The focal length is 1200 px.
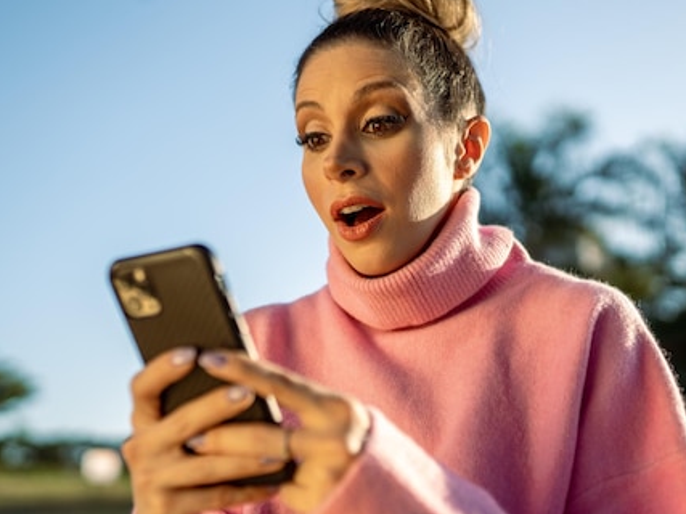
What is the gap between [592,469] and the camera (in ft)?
5.29

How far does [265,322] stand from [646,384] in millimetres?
627

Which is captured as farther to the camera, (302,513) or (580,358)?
(580,358)

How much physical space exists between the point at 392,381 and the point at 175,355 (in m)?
0.51

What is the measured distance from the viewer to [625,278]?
2739cm

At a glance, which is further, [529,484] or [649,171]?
[649,171]

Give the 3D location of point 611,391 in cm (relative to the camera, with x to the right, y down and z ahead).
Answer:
(37, 18, 164)

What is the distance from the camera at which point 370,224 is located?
1.70 meters

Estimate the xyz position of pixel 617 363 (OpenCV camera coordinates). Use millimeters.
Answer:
(380, 148, 1657)

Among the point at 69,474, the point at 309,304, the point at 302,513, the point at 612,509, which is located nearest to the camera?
the point at 302,513

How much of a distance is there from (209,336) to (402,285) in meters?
0.44

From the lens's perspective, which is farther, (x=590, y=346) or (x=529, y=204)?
(x=529, y=204)

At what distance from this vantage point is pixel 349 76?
171 centimetres

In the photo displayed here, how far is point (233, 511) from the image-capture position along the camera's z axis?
1820 millimetres

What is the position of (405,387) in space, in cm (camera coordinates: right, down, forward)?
(9, 19, 173)

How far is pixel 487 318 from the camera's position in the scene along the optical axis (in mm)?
1730

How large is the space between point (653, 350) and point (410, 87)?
509 mm

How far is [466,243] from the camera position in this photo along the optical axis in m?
1.74

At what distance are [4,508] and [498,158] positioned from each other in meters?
25.3

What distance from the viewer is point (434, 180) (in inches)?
68.3

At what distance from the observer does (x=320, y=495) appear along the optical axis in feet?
4.07

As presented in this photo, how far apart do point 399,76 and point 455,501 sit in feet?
2.19

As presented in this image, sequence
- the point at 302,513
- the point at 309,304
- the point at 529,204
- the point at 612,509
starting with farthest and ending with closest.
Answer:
the point at 529,204, the point at 309,304, the point at 612,509, the point at 302,513
